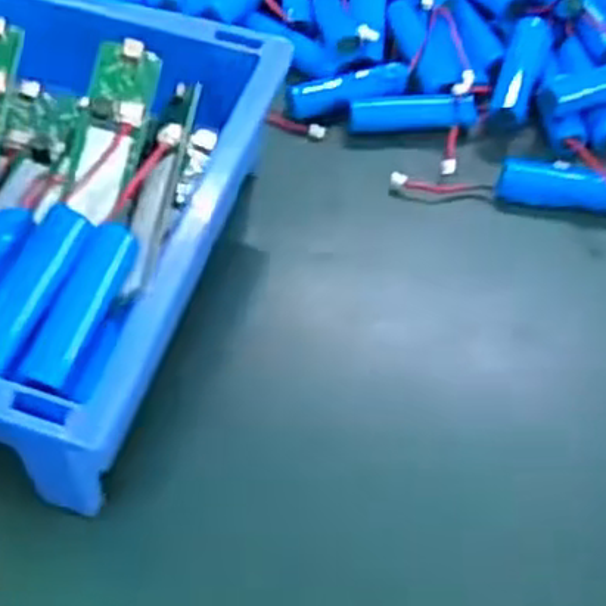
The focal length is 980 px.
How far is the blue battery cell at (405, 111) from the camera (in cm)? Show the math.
Edges: (347, 117), (478, 111)
True span ≈ 7.0 cm
Span in the image = sqrt((478 - 347)^2 + (117 - 111)^2) = 131 px
Distance = focal length * true span / span in the image = 980 * 7.0 / 131 = 52.4 cm
